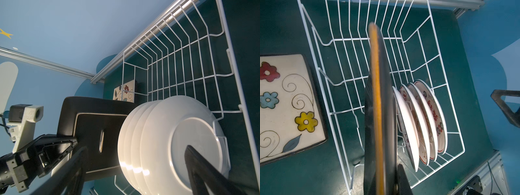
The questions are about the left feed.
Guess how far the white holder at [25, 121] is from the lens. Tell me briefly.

In camera coordinates, the white holder at [25, 121] has a depth of 22.8 cm.

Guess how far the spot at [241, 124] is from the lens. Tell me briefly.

In camera coordinates, the spot at [241, 124] has a depth of 22.0 cm.

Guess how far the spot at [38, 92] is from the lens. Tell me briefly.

In camera coordinates, the spot at [38, 92] has a depth of 69.4 cm.

